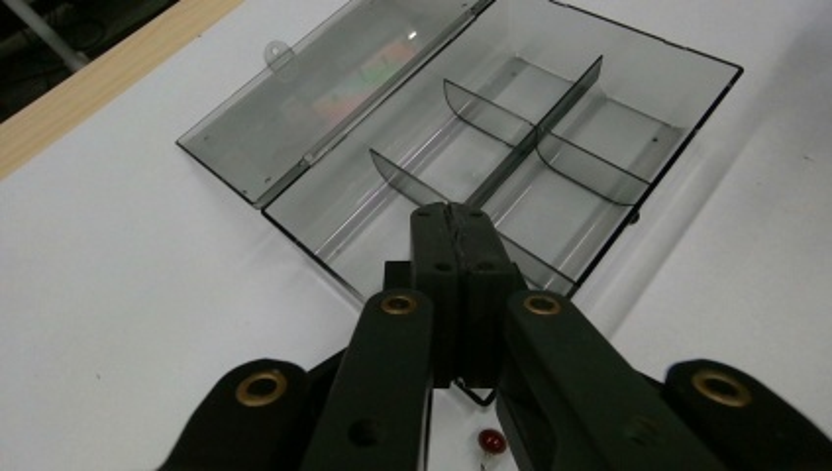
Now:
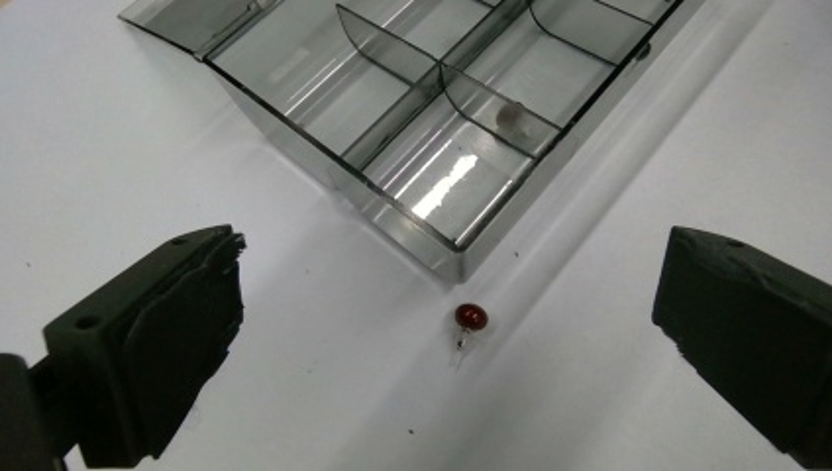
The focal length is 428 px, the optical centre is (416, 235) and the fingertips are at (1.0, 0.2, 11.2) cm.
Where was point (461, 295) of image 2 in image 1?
[483, 418]
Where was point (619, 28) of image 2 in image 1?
[612, 175]
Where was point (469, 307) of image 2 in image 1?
[491, 433]
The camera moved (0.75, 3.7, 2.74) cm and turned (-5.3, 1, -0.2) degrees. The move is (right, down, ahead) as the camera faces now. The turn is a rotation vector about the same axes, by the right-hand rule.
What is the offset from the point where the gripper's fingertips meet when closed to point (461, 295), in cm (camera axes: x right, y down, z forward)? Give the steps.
Match in image 1: (483, 418)
Lens distortion: small
With the camera's turn undone = (483, 418) rotated by (5.3, -1, 0.2) degrees = (473, 373)
Disparity in y = 373 - 295 = 78 px
Pixels from centre = 373 - 235 = 138 px
Depth = (focal length * move down - pixels from centre * move ahead) / disparity = (428 * 3.7 - 138 * 2.74) / 78 = (1583.6 - 378.12) / 78 = 1205.48 / 78 = 15.5 cm
Right of the camera = (x - centre x) * depth / focal length = (461 - 416) * 15.5 / 428 = 1.6 cm
Down from the camera = (y - centre y) * depth / focal length = (295 - 235) * 15.5 / 428 = 2.2 cm
From the fingertips = (right, down, depth) - fingertips = (1.6, 2.2, 15.5) - (1.0, 0.2, 11.2) = (0.6, 2.0, 4.3) cm
If I closed now, would that point be between the fingertips? no
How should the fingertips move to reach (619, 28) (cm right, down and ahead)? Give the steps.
Match in image 1: (612, 175)
Lens distortion: small
With the camera's turn undone = (612, 175) rotated by (5.3, -1, 0.2) degrees = (607, 135)
Disparity in y = 135 - 28 = 107 px
Pixels from centre = 135 - 235 = -100 px
Depth = (focal length * move down - pixels from centre * move ahead) / disparity = (428 * 3.7 - (-100) * 2.74) / 107 = (1583.6 - (-274)) / 107 = 1857.6 / 107 = 17.4 cm
Right of the camera ~ 8.3 cm
Down from the camera ~ -8.5 cm
From the fingertips = (right, down, depth) - fingertips = (8.3, -8.5, 17.4) - (1.0, 0.2, 11.2) = (7.3, -8.7, 6.2) cm
If I closed now, would that point be between the fingertips? no
